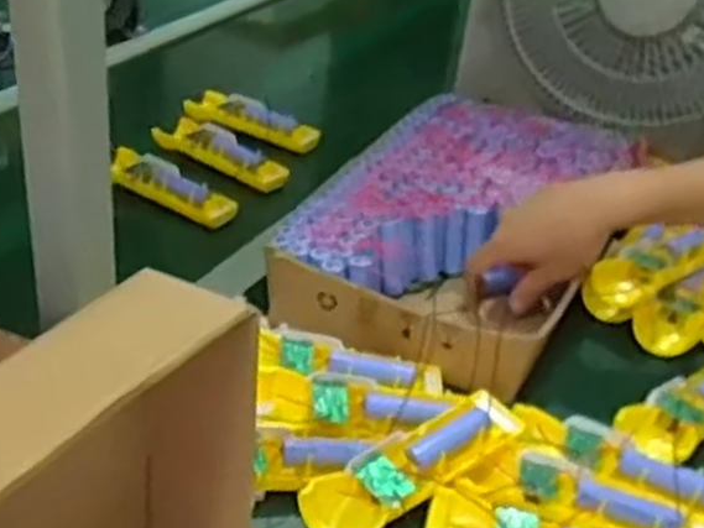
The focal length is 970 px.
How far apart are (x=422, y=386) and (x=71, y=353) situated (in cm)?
38.2

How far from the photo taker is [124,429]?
1.652 feet

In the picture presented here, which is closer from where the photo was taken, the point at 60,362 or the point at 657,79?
the point at 60,362

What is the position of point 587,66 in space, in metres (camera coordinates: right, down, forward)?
(0.227, -0.193, 1.013)

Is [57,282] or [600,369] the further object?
[600,369]

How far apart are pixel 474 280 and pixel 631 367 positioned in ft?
0.475

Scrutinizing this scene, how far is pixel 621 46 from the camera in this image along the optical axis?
3.258 feet

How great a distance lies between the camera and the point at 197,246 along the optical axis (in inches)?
37.26

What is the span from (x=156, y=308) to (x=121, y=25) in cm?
102.5

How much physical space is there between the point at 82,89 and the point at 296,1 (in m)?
1.260

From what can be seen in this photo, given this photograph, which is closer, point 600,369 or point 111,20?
point 600,369

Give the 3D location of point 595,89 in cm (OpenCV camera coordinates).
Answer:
(23.7, -17.1, 101.8)

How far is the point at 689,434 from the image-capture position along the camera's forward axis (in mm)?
717

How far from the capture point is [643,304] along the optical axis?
0.834 meters

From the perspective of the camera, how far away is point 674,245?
87.8 centimetres

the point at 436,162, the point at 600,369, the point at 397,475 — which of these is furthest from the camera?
the point at 436,162

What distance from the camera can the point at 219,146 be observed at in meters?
1.040

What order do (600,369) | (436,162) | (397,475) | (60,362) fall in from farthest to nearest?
(436,162) > (600,369) > (397,475) > (60,362)

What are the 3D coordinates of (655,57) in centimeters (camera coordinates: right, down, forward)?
(28.2, -19.4, 98.6)

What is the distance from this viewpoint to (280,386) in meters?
0.685

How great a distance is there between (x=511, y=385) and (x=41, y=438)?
0.439 meters

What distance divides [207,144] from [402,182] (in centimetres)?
26.2

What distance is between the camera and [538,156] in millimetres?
963
